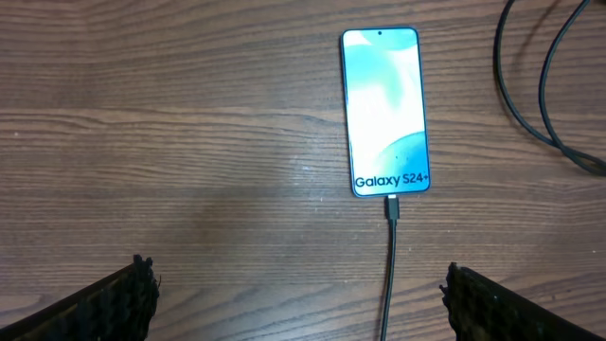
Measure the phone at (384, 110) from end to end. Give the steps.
True size ≈ 15.6 cm
Edge pixels: (378, 29), (392, 193)
Apparent size = √((392 − 378)² + (193 − 29)²) = 165 px
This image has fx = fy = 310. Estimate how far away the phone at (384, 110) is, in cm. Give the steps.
Distance from the camera = focal length × true size / apparent size = 310 × 15.6 / 165 = 29.3 cm
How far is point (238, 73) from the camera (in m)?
0.286
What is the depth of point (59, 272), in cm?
26.8
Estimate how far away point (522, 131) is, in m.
0.310
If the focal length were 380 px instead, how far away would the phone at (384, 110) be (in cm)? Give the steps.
Distance from the camera = focal length × true size / apparent size = 380 × 15.6 / 165 = 35.9 cm
